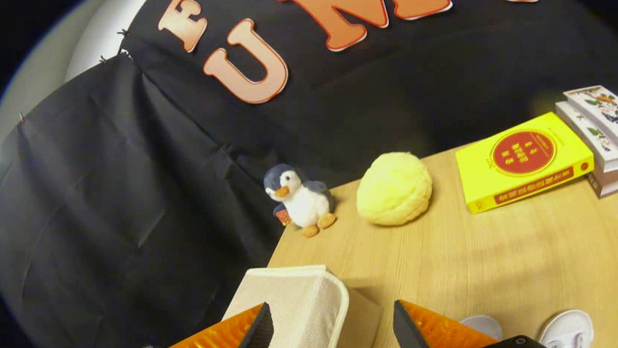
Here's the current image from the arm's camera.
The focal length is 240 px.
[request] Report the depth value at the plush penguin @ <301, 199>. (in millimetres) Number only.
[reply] 614
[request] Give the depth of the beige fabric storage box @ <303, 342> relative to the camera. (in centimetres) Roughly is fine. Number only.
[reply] 21
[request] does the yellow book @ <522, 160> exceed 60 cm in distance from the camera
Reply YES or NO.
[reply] NO
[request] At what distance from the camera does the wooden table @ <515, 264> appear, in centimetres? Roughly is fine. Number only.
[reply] 24
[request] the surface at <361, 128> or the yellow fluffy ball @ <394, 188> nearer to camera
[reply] yellow fluffy ball @ <394, 188>
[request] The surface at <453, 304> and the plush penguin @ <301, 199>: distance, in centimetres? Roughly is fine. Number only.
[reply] 44
